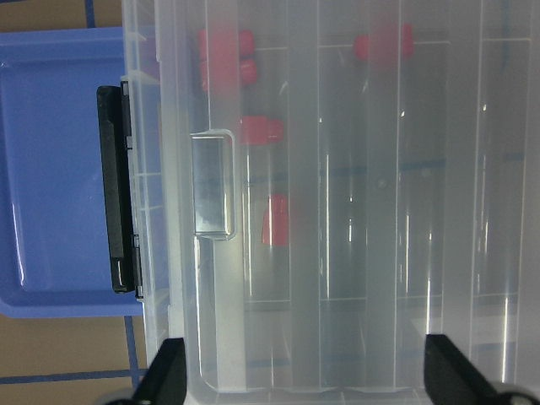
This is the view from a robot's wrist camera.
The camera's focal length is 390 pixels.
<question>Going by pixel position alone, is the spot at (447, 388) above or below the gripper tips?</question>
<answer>below</answer>
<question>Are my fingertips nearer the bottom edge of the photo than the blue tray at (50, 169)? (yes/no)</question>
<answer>yes</answer>
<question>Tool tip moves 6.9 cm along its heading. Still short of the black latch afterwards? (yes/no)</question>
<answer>yes</answer>
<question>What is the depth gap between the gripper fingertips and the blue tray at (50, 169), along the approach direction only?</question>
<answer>32.3 cm</answer>
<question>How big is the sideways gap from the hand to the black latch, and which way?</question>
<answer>left: 14.2 cm</answer>
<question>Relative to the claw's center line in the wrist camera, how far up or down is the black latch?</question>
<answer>up: 5.1 cm</answer>
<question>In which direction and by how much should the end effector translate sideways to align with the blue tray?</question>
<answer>left: 28.5 cm</answer>
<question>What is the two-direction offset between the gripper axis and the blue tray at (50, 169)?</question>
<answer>left: 28.5 cm; up: 6.4 cm</answer>
